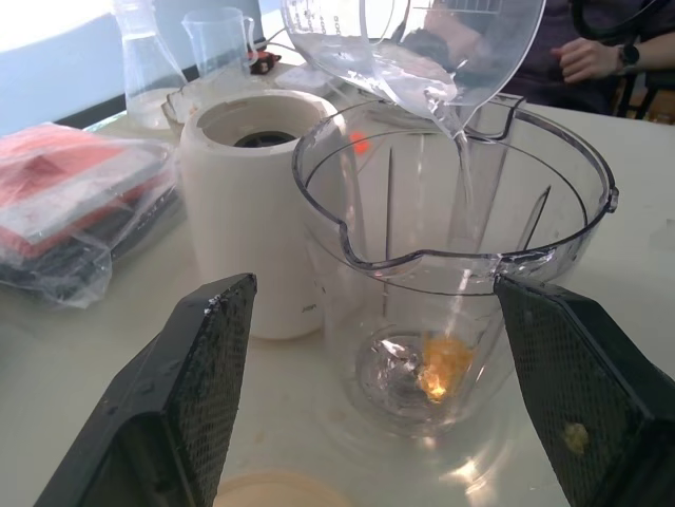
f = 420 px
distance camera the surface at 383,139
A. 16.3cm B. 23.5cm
B. 23.5cm
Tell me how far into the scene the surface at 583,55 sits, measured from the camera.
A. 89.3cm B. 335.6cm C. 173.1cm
A. 89.3cm
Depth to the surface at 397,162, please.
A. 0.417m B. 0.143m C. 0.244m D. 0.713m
C. 0.244m
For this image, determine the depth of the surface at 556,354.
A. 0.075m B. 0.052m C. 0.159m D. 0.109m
A. 0.075m
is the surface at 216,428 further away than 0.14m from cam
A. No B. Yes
A. No
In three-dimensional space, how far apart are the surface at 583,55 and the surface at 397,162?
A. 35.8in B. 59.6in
A. 35.8in
